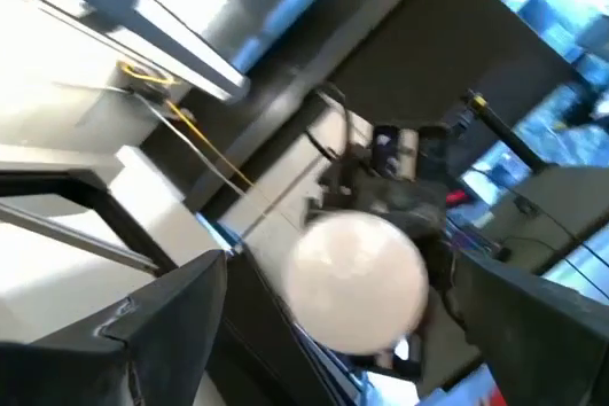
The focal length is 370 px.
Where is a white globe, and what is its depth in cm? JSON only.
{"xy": [353, 280], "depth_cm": 13.8}
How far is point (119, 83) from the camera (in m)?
2.718
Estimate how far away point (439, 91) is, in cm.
315.5
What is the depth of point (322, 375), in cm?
274.9
